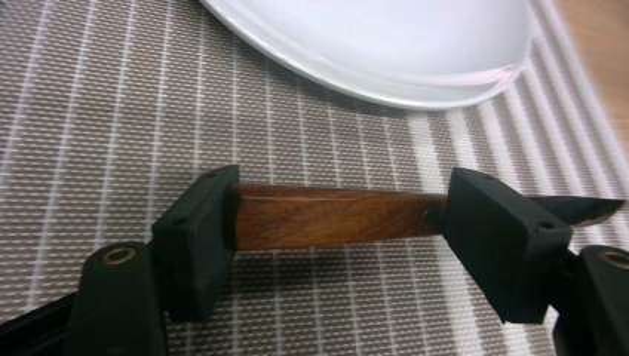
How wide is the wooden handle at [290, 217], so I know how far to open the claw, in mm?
About 14 mm.
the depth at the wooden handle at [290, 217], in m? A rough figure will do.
It's roughly 0.08 m from the lens.
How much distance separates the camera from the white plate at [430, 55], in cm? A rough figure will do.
The white plate at [430, 55] sits about 16 cm away.
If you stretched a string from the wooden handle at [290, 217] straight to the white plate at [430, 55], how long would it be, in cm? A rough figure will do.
Looks like 12 cm.
